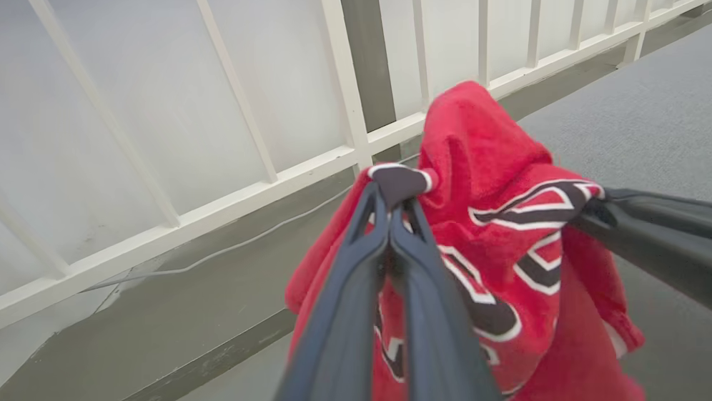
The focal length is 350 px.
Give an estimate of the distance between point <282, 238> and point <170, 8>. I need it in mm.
That's roughly 555mm.
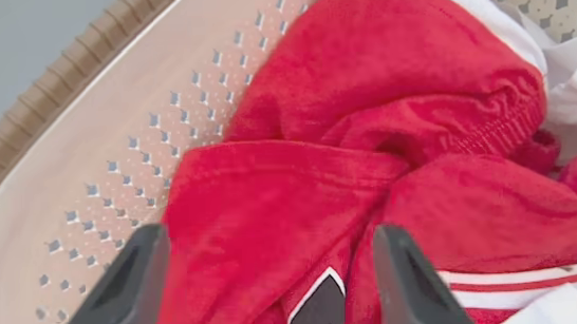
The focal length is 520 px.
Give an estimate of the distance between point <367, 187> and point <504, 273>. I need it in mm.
That's roughly 58mm.
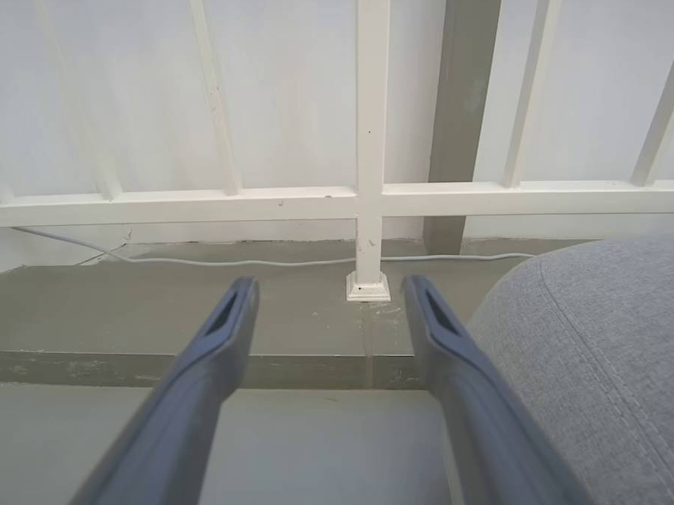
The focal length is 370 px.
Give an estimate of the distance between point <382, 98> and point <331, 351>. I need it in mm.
That's roughly 349mm.
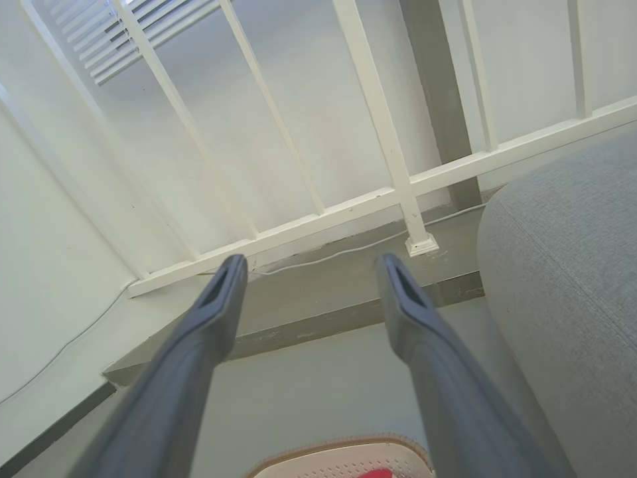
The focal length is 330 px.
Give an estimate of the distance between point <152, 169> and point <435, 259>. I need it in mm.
That's roughly 904mm.
